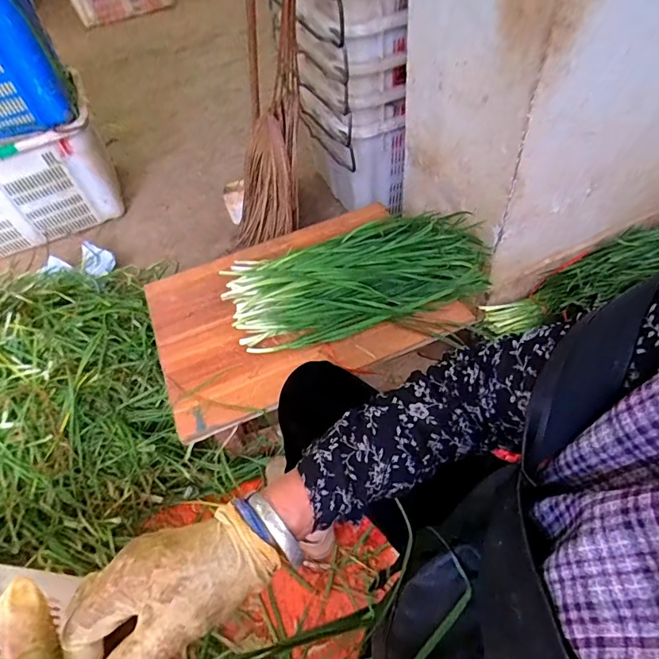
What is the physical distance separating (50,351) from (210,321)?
0.391m

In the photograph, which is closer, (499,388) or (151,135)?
(499,388)

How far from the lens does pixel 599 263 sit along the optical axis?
3.126ft

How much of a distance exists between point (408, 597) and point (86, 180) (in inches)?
53.54

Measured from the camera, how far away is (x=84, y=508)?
2.880 ft

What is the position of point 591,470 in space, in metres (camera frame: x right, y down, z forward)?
(0.149, 0.080, 0.256)

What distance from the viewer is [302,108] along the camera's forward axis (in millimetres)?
1164

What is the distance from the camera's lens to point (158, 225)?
1.443 meters

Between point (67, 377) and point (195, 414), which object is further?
point (67, 377)

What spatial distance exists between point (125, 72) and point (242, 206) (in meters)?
0.995

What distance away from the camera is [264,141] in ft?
3.526

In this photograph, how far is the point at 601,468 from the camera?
250 mm

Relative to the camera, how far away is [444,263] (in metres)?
0.821

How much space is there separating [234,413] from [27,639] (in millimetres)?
484

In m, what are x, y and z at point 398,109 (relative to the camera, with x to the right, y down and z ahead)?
(0.154, -0.495, 1.016)

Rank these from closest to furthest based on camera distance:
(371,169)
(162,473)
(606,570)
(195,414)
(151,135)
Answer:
(606,570)
(195,414)
(162,473)
(371,169)
(151,135)

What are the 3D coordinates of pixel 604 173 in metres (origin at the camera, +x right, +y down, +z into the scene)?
(0.524, -0.297, 0.862)

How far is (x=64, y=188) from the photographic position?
1290 mm

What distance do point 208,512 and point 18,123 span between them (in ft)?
3.477

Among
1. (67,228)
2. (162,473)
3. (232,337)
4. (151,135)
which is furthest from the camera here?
(151,135)

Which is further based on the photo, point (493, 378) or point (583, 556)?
point (493, 378)

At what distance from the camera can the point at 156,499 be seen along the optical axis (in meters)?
0.904

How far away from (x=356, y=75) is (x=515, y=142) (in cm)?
37.6
